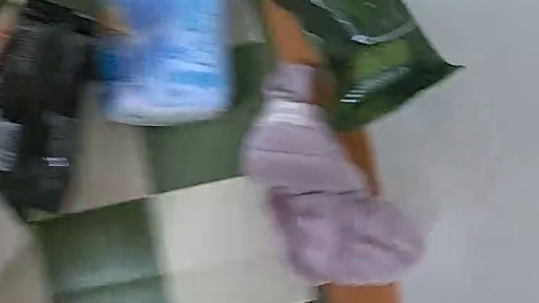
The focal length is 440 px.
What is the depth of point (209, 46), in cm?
21.8
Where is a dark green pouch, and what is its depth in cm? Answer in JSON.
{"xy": [354, 17], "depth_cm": 20.1}
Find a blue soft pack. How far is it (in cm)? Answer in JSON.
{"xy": [168, 42], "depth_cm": 21.0}
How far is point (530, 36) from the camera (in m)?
0.248
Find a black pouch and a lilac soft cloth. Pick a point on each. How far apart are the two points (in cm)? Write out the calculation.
Black pouch: at (39, 110), depth ≈ 23.1 cm
Lilac soft cloth: at (329, 203), depth ≈ 22.2 cm
Difference in the image plane ≈ 17.4 cm
Depth difference = 23.1 − 22.2 = 0.9 cm
Straight-line distance = √(difference in the image plane² + depth difference²) = √(17.4² + 0.9²) = 17.4 cm
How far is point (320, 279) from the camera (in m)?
0.228
